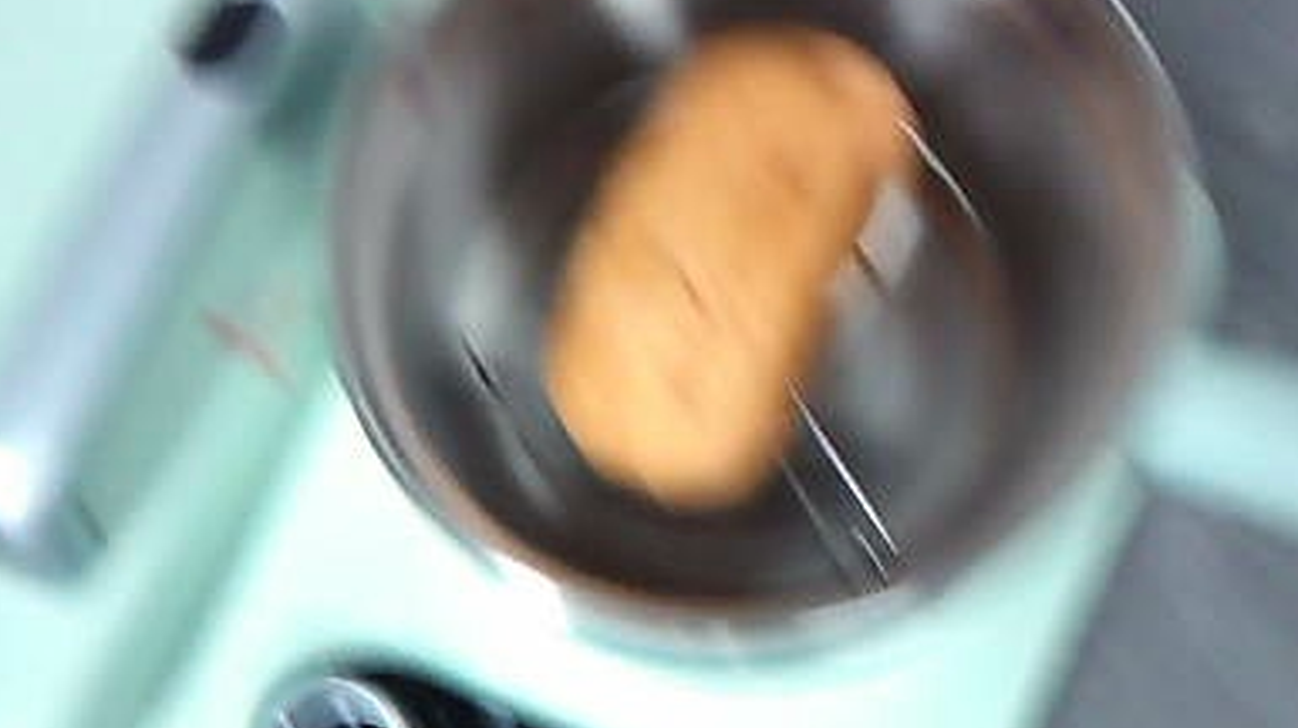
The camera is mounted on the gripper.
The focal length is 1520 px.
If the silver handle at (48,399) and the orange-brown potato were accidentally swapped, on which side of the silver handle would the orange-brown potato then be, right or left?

left

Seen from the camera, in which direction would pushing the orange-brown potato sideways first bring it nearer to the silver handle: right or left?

left

